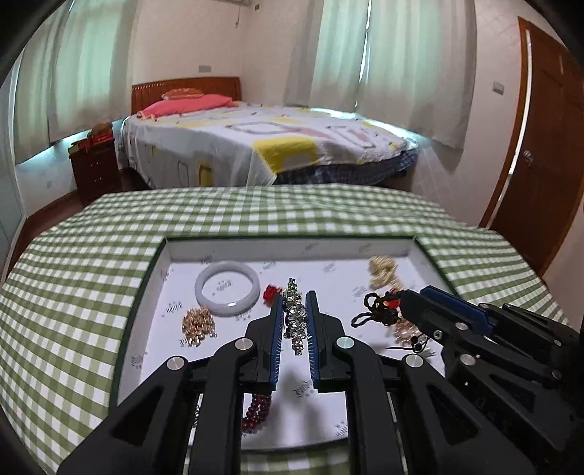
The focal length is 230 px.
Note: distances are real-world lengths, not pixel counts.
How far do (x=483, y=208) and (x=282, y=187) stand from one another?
5.442ft

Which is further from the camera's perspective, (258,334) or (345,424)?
(345,424)

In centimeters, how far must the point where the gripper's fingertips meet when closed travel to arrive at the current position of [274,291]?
9.4

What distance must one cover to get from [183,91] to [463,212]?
105.98 inches

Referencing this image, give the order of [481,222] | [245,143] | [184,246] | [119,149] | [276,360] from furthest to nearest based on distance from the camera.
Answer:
1. [119,149]
2. [481,222]
3. [245,143]
4. [184,246]
5. [276,360]

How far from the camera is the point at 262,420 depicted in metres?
0.127

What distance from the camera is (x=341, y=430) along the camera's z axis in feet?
0.411

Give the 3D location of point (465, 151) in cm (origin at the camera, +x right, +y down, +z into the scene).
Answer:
(124.2, -67.5, 117.3)

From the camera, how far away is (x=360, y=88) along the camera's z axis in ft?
4.791

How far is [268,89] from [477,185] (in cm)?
228.2

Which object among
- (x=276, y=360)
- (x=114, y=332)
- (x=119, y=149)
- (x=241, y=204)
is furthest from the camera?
(x=119, y=149)

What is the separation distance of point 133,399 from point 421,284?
1.013ft

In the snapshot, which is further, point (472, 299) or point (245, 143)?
point (245, 143)

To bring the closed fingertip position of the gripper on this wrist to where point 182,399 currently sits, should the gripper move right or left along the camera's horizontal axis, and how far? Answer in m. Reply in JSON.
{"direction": "left", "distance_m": 0.037}

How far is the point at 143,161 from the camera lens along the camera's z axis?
112.3cm

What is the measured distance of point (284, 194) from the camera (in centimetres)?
45.8

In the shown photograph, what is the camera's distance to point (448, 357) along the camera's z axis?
77mm

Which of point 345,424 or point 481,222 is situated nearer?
point 345,424

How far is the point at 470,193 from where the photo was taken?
1273 millimetres

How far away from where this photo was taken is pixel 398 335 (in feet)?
0.648

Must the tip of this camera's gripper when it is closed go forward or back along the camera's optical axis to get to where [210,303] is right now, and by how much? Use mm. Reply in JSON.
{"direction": "forward", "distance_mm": 73}

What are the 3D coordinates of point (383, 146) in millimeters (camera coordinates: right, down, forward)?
(488, -540, 1081)

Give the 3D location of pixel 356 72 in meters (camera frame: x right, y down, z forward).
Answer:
(0.502, -1.403, 1.384)

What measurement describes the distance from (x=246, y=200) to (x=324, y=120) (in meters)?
1.091

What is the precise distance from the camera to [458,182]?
1.309m

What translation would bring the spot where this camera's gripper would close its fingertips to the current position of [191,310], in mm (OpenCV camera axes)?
(-98, 28, 61)

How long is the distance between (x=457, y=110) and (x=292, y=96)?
1503 mm
